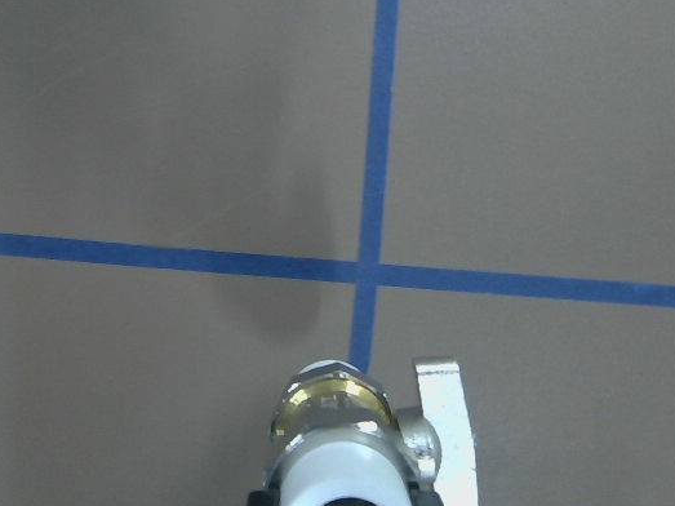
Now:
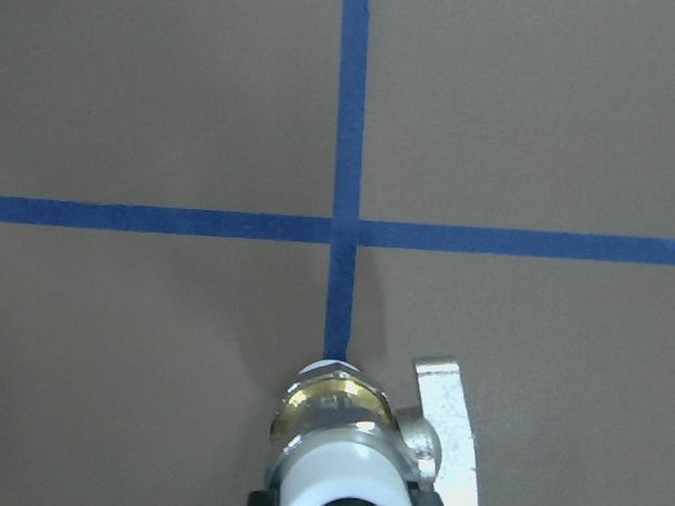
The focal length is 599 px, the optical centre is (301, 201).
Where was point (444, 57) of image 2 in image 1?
[452, 131]
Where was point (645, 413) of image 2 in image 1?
[618, 432]
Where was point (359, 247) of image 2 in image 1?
[379, 286]
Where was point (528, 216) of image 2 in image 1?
[520, 263]
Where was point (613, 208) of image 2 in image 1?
[590, 258]
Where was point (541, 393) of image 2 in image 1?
[530, 413]
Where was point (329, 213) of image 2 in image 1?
[354, 258]
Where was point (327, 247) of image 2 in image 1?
[352, 286]
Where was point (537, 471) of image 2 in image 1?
[526, 481]
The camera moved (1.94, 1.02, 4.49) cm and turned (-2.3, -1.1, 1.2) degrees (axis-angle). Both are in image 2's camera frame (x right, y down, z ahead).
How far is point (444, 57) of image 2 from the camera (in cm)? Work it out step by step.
In image 1: (452, 131)
Lens distortion: small
With the camera's turn undone = (452, 131) rotated by (2.3, 1.1, -1.2) degrees = (463, 103)
Shift in y = 103 - 57 = 46 px
Pixels from centre = 103 - 201 = -98 px
Depth = (focal length * move down - pixels from centre * move ahead) / shift = (599 * 1.02 - (-98) * 4.49) / 46 = (610.98 - (-440.02)) / 46 = 1051 / 46 = 22.8 cm
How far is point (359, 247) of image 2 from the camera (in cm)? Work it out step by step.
In image 1: (379, 286)
Lens distortion: small
With the camera's turn undone = (379, 286) rotated by (2.3, 1.1, -1.2) degrees = (392, 260)
Shift in x = 392 - 359 = 33 px
Pixels from centre = 392 - 301 = 91 px
Depth = (focal length * move right - pixels from centre * move ahead) / shift = (599 * 1.94 - 91 * 4.49) / 33 = (1162.06 - 408.59) / 33 = 753.47 / 33 = 22.8 cm
